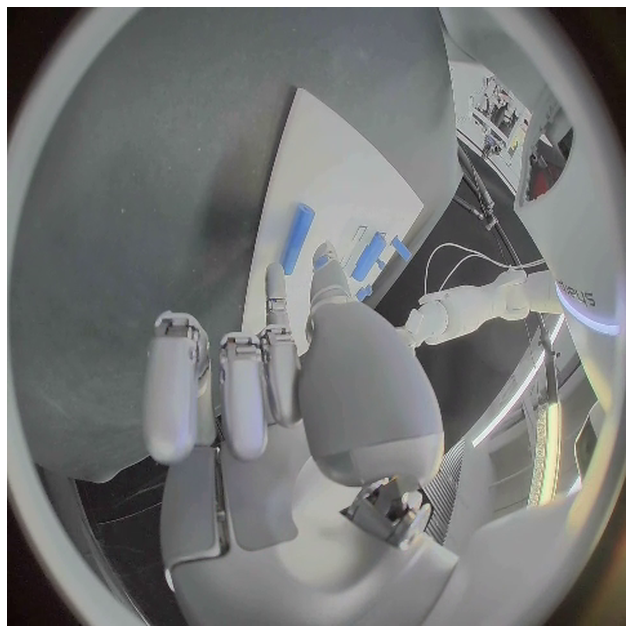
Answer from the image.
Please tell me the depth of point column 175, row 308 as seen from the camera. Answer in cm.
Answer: 10.8
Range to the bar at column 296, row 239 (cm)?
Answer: 12.8
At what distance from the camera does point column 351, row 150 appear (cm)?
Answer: 11.6
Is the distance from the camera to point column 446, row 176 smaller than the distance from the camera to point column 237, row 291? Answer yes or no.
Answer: No.
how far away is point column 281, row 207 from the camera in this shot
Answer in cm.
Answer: 11.5
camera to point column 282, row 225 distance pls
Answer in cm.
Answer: 12.7
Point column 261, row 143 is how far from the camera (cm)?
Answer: 7.8
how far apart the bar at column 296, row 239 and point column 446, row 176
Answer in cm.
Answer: 46.4
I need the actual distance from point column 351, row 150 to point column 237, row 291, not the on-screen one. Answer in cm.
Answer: 14.0
